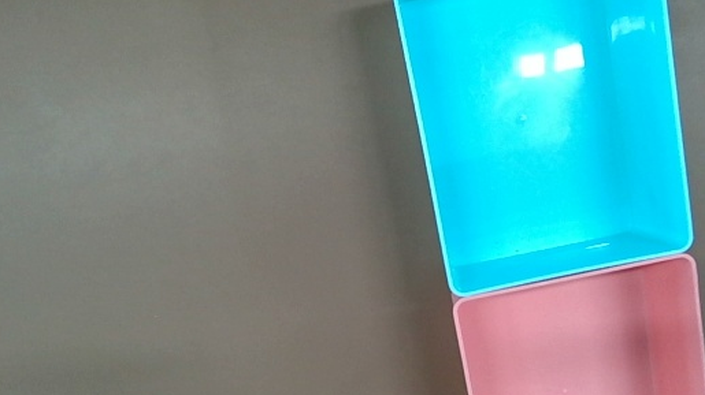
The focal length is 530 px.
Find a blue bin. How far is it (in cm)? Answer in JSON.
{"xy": [535, 33], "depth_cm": 57.6}
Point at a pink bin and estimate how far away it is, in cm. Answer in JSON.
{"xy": [587, 369], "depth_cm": 63.7}
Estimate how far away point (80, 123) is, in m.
0.587
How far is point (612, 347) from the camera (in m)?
0.633
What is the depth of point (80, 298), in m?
0.619
